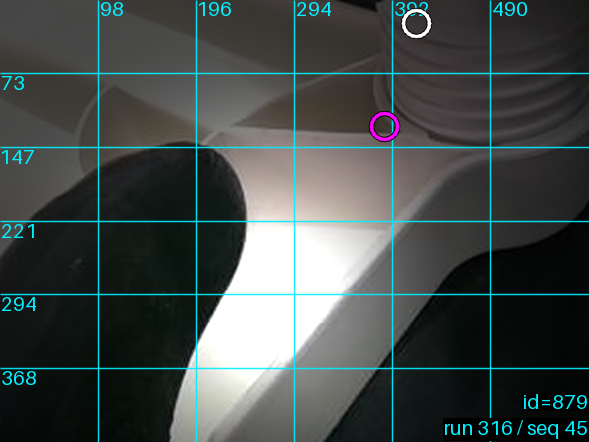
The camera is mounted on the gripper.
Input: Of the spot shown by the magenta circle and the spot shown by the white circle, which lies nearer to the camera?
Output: Going with the spot shown by the white circle.
